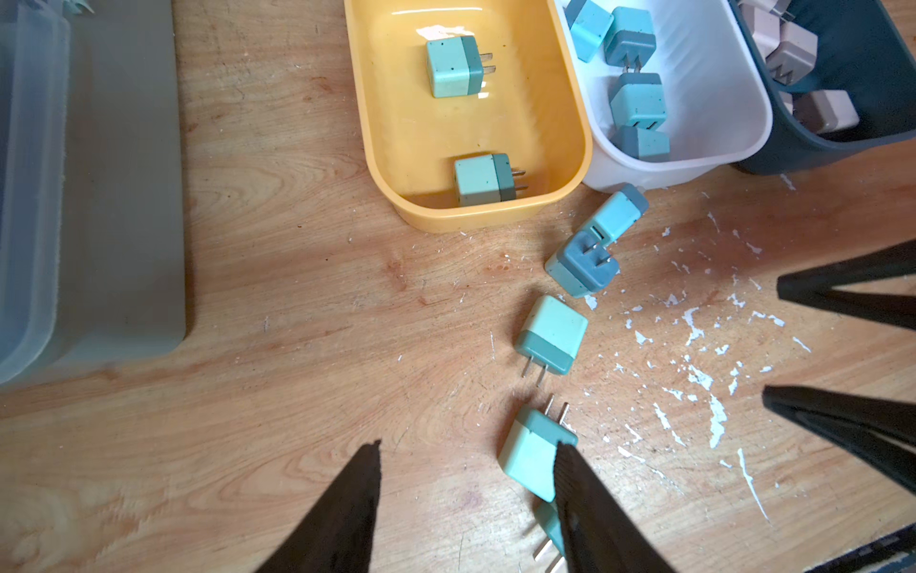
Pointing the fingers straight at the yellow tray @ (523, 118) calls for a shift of 6 cm to the right and 8 cm up.
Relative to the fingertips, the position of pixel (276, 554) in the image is lower.
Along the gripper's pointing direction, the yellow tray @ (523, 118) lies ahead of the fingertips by 28 cm.
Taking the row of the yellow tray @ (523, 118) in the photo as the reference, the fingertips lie below it.
